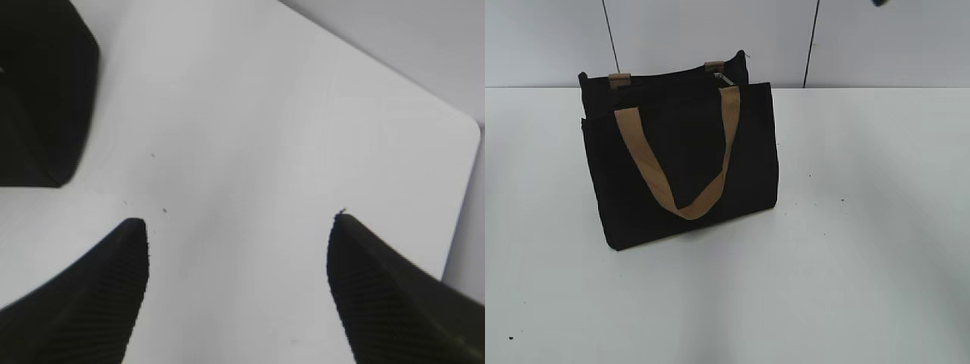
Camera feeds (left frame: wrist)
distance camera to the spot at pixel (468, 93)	48.0 centimeters
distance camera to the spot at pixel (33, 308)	7.2 centimeters
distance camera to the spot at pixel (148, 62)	41.7 centimeters
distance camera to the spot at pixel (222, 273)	41.4 centimeters
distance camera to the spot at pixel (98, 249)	9.5 centimeters
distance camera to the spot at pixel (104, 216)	39.1 centimeters
